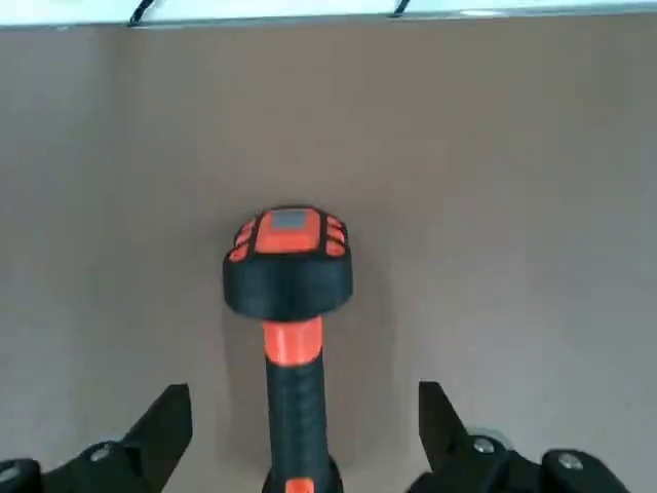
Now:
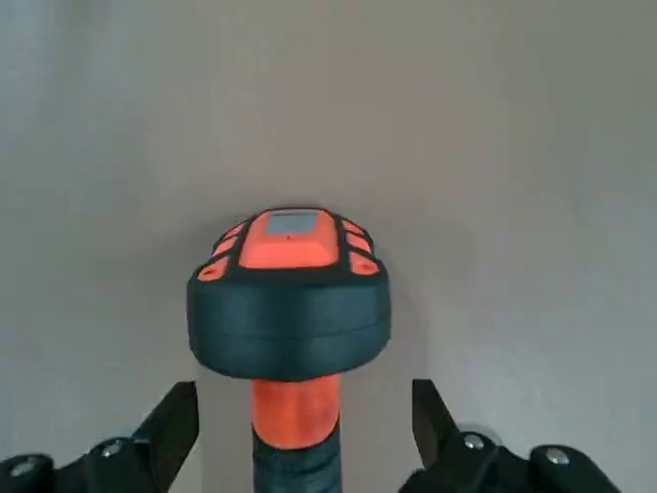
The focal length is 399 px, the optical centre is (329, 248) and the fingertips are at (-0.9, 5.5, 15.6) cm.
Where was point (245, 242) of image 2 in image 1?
[258, 235]
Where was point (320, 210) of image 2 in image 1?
[311, 208]
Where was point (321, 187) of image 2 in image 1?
[312, 190]
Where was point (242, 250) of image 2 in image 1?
[256, 240]
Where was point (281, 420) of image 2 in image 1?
[284, 346]
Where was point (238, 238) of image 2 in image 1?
[253, 232]
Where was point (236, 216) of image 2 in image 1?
[248, 212]
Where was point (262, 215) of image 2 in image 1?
[267, 213]
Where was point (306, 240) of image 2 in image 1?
[299, 233]
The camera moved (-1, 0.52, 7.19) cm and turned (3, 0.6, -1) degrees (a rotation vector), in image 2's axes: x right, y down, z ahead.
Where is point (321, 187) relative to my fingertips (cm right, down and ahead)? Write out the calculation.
Match in image 1: (312, 190)
Lens distortion: small
Without the rotation = (312, 190) rotated by (-3, -0.6, 1) degrees = (309, 211)
Parallax in y = 211 - 187 = 24 px
Pixels from centre = 211 - 248 = -37 px
Depth = (focal length * move down - pixels from centre * move ahead) / parallax = (399 * 0.52 - (-37) * 7.19) / 24 = (207.48 - (-266.03)) / 24 = 473.51 / 24 = 19.7 cm
Right of the camera = (x - centre x) * depth / focal length = (321 - 329) * 19.7 / 399 = -0.4 cm
Down from the camera = (y - centre y) * depth / focal length = (187 - 248) * 19.7 / 399 = -3.0 cm
Offset = (right, down, depth) - fingertips = (-0.4, -3.0, 19.7) - (-0.9, 5.5, 15.6) = (0.5, -8.5, 4.1) cm
Would closing now pinch that exact spot? no
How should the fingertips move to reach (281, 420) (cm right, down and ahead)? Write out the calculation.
Match in image 1: (284, 346)
Lens distortion: small
Without the rotation = (284, 346) rotated by (-3, -0.6, 1) degrees = (277, 368)
Parallax in y = 368 - 420 = -52 px
Pixels from centre = 368 - 248 = 120 px
Depth = (focal length * move down - pixels from centre * move ahead) / parallax = (399 * 0.52 - 120 * 7.19) / (-52) = (207.48 - 862.8) / (-52) = -655.32 / (-52) = 12.6 cm
Right of the camera = (x - centre x) * depth / focal length = (281 - 329) * 12.6 / 399 = -1.5 cm
Down from the camera = (y - centre y) * depth / focal length = (420 - 248) * 12.6 / 399 = 5.4 cm
Offset = (right, down, depth) - fingertips = (-1.5, 5.4, 12.6) - (-0.9, 5.5, 15.6) = (-0.6, -0.1, -3.0) cm
Would closing now pinch that exact spot? maybe
